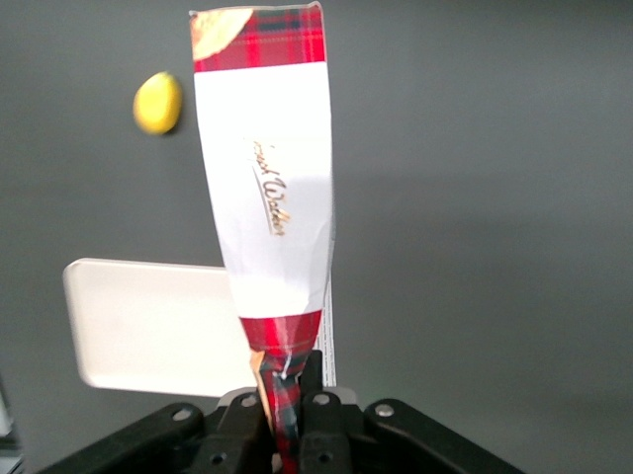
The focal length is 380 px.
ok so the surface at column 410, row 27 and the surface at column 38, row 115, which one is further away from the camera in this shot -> surface at column 38, row 115
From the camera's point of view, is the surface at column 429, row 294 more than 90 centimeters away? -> No.
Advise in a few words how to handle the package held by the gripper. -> Grip gently to avoid crushing it.
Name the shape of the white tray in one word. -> Rectangular
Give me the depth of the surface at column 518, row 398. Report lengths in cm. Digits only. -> 62.8
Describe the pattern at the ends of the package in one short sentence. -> The ends have a red and dark plaid pattern.
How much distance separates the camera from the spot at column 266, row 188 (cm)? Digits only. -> 11.2
